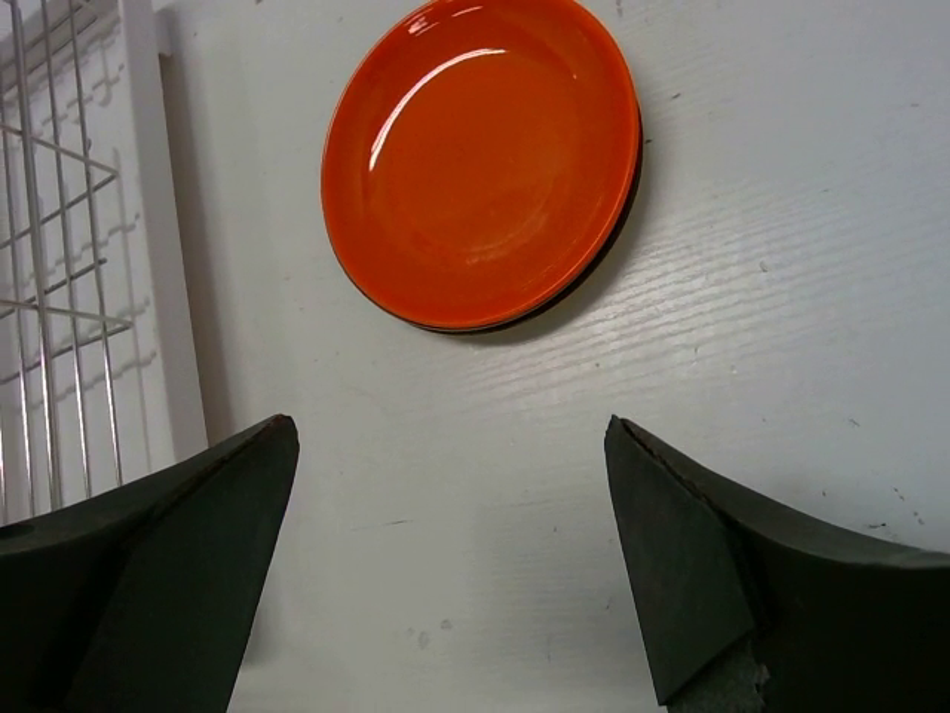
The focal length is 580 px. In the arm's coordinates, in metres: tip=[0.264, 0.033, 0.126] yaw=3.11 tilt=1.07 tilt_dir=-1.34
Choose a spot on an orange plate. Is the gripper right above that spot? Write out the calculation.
Orange plate: pixel (483, 149)
Where the gripper would land: (574, 434)
Error right in the picture ≈ -0.035 m
Error up in the picture ≈ 0.129 m
Picture right, in the arm's axes = (cos(yaw), sin(yaw)) = (cos(3.11), sin(3.11)) = (-1.000, 0.032)
Picture up, in the arm's axes = (-sin(yaw), cos(yaw)) = (-0.032, -1.000)
Move = error right × picture right + error up × picture up = -0.035 × (-1.000, 0.032) + 0.129 × (-0.032, -1.000) = (0.031, -0.130) m
Target = tip + move = (0.264, 0.033) + (0.031, -0.130) = (0.295, -0.097) m
Length of the move = √(0.031² + (-0.130)²) = 0.134 m
Lined up (within 0.02 m)? 0.134 ≥ 0.02, so no
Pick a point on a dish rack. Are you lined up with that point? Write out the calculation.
Dish rack: pixel (100, 397)
Where the gripper would land: (574, 434)
Error right in the picture ≈ -0.310 m
Error up in the picture ≈ 0.020 m
Picture right, in the arm's axes = (cos(yaw), sin(yaw)) = (cos(3.11), sin(3.11)) = (-1.000, 0.032)
Picture up, in the arm's axes = (-sin(yaw), cos(yaw)) = (-0.032, -1.000)
Move = error right × picture right + error up × picture up = -0.310 × (-1.000, 0.032) + 0.020 × (-0.032, -1.000) = (0.309, -0.030) m
Target = tip + move = (0.264, 0.033) + (0.309, -0.030) = (0.573, 0.003) m
Length of the move = √(0.309² + (-0.030)²) = 0.310 m
Lined up (within 0.02 m)? 0.310 ≥ 0.02, so no
